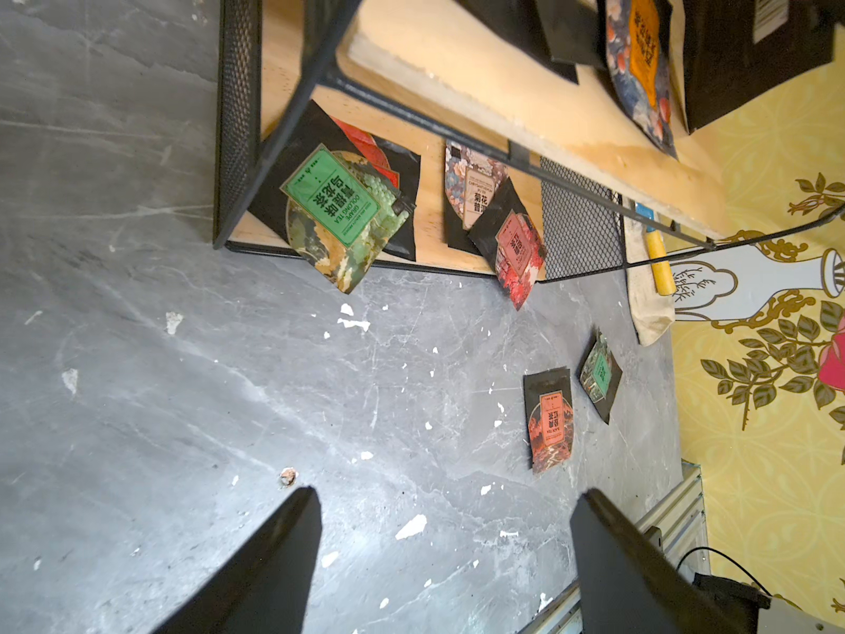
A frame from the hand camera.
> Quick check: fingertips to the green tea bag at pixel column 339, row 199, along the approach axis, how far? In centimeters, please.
about 15.9 cm
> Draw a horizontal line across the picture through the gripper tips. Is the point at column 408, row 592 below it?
yes
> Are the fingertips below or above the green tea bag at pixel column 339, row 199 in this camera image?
below
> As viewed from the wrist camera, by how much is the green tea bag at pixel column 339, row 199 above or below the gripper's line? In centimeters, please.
4.6 cm up
